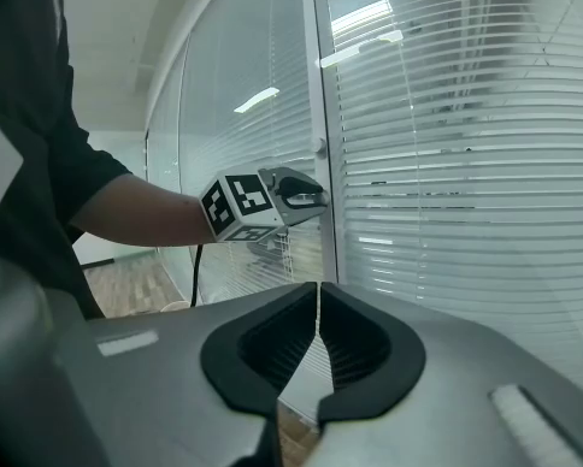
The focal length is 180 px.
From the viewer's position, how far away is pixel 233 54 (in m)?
0.452

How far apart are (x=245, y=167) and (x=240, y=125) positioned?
36.4 centimetres

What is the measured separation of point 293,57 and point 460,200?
465 mm

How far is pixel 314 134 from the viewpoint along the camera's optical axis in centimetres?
31.8

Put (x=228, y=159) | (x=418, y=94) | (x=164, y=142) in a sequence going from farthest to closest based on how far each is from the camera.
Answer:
(x=164, y=142), (x=228, y=159), (x=418, y=94)

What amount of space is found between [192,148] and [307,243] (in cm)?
72.7

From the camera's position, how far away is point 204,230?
0.246 m

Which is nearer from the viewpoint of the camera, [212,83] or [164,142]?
[212,83]

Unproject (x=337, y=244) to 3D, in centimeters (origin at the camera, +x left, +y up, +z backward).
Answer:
(-9.3, -2.5, -36.4)

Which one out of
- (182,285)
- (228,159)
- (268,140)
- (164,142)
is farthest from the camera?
(182,285)

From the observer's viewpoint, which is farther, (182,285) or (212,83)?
(182,285)

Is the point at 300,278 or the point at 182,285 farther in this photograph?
the point at 182,285

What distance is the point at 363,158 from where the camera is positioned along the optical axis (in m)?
0.293

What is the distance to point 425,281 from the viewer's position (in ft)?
0.899

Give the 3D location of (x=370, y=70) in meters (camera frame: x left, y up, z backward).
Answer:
(-0.133, 0.290, -0.224)

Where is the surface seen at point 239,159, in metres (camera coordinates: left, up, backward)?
(0.162, 0.216, -0.514)

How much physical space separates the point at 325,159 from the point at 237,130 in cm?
33.6

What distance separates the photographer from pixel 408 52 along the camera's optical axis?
6.70 inches

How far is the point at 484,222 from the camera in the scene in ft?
0.600

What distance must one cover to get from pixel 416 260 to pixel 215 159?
0.681 metres

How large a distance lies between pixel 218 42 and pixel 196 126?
385 millimetres

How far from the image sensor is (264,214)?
8.63 inches

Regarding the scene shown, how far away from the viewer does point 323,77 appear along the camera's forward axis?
0.277 m
